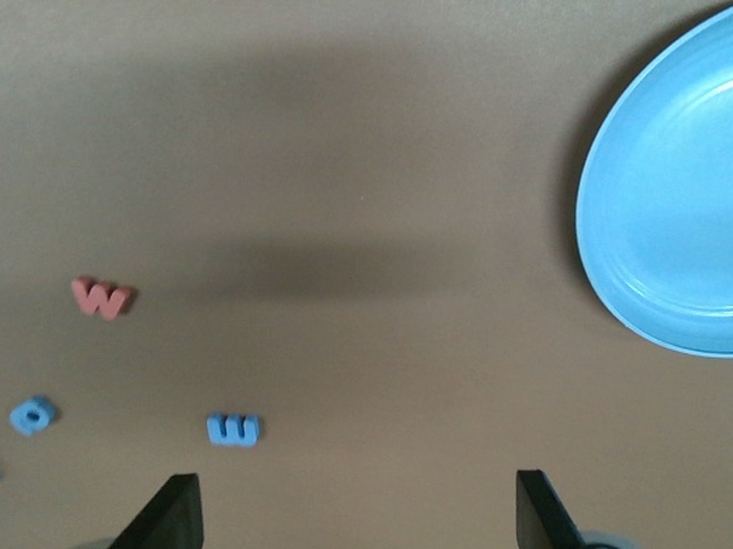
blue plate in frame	True.
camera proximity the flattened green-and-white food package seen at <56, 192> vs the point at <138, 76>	Not in view.
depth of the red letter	35.8 centimeters.
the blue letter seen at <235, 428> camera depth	39.3 centimeters.
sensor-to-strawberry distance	Can't see any strawberry.
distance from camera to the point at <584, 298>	32.5 centimeters.
